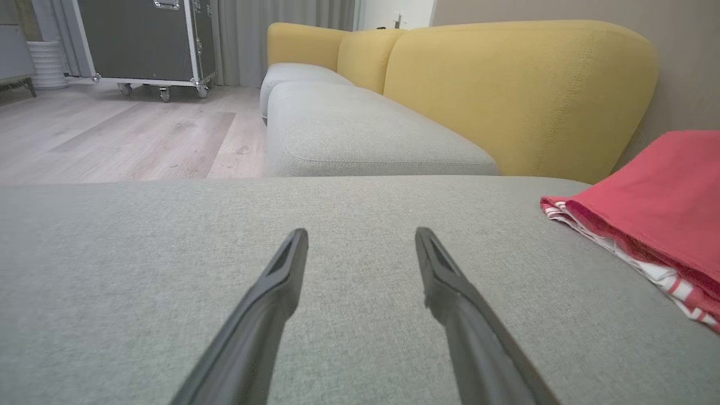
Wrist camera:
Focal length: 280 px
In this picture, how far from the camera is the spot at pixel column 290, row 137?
614 mm

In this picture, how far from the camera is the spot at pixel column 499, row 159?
741 mm

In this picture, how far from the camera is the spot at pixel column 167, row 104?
2036 mm

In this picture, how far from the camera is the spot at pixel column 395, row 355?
154 mm

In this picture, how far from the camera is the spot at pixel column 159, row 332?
148 mm

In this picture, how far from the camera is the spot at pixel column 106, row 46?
1808 mm

